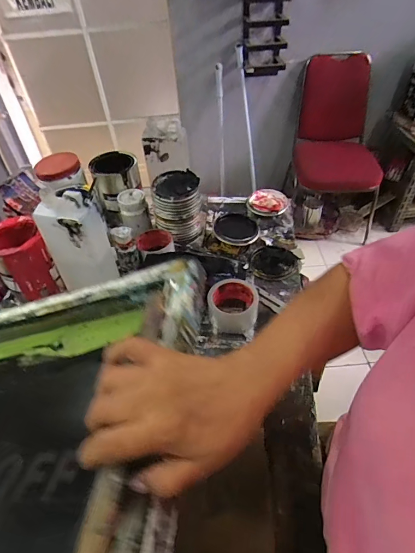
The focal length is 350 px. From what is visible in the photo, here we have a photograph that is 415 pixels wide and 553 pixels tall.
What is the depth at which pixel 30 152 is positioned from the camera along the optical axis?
2.106 m

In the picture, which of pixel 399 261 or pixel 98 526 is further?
pixel 399 261

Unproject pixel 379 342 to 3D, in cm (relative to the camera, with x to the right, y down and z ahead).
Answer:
(18.4, 7.0, 37.6)

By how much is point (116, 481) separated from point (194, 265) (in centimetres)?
25.1

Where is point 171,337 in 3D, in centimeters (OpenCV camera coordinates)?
(-3.6, 6.2, 35.5)

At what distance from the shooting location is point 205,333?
2.181 ft

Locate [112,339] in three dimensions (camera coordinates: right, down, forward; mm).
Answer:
(-124, 83, 459)

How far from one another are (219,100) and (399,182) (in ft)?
3.454

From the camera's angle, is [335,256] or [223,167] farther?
[223,167]

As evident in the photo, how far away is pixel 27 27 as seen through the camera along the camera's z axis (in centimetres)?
179.4

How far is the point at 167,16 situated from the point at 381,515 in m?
1.923

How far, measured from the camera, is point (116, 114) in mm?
2087

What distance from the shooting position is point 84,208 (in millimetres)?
587

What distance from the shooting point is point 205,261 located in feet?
2.490

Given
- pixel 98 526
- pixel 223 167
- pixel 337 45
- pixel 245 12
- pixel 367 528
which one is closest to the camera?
pixel 98 526

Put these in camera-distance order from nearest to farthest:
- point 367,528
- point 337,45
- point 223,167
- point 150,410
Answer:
point 150,410 < point 367,528 < point 337,45 < point 223,167

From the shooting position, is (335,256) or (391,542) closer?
(391,542)

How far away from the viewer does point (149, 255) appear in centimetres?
72.6

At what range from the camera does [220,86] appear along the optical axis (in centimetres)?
182.4

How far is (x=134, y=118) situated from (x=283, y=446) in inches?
77.16

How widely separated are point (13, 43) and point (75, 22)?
35.6cm

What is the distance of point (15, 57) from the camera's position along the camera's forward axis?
1.858 metres

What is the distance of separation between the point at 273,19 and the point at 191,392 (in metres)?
1.859
